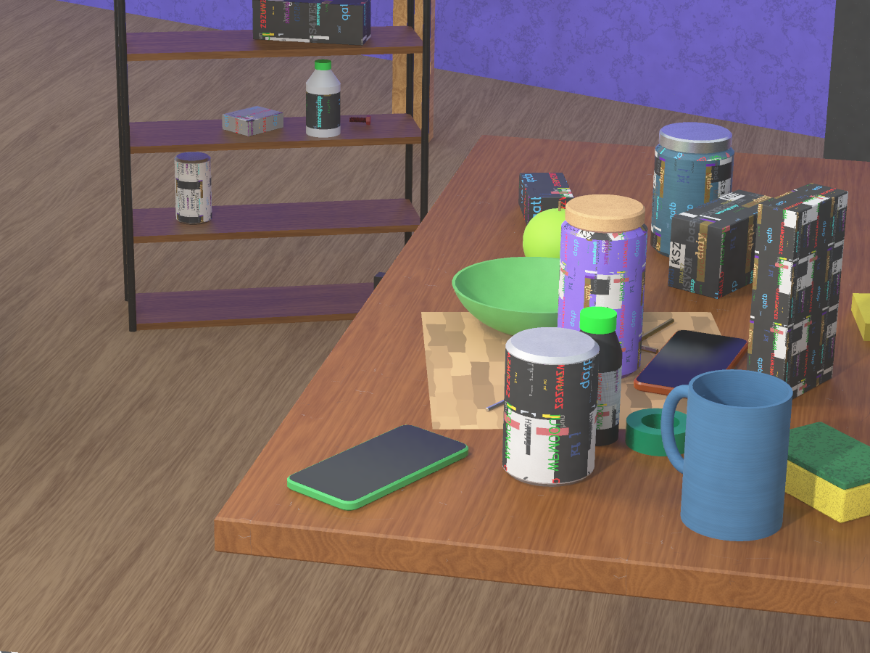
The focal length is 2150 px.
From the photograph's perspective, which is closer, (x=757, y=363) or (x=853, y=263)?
(x=757, y=363)

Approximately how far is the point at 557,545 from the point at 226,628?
135.1 centimetres

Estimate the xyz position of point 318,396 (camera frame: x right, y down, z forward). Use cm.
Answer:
(-10.1, 6.1, 186.5)

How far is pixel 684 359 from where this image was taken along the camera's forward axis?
1938mm

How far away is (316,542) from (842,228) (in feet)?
1.850

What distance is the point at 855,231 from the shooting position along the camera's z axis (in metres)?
2.328

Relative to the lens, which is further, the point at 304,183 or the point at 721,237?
the point at 304,183

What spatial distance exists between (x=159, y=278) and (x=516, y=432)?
2.580 meters

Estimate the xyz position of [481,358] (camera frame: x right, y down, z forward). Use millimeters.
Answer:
(42, 29, 1956)

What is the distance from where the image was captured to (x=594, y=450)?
171.1 cm

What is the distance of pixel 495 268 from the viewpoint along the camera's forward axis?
6.843ft

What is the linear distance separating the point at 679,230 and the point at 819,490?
20.44 inches

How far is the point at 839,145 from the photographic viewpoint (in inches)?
118.08

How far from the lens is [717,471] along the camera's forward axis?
1.597 m

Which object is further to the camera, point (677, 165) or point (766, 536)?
point (677, 165)

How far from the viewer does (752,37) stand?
17.285ft

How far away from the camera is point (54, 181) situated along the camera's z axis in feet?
15.722

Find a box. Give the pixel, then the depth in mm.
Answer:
[715, 245], 2099 mm
